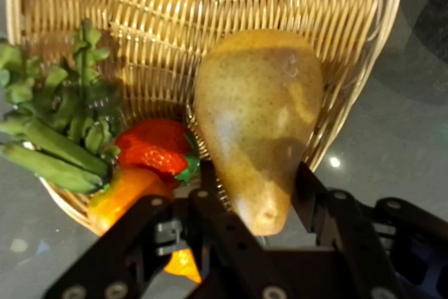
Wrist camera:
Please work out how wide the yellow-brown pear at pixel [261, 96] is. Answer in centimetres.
5.5cm
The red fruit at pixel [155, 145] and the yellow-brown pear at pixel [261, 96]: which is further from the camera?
the red fruit
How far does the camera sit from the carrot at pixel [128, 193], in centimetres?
13.8cm
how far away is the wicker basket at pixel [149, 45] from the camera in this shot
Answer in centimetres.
17.6cm
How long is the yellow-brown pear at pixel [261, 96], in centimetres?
8.0cm
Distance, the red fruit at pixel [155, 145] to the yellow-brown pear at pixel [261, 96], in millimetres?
63mm
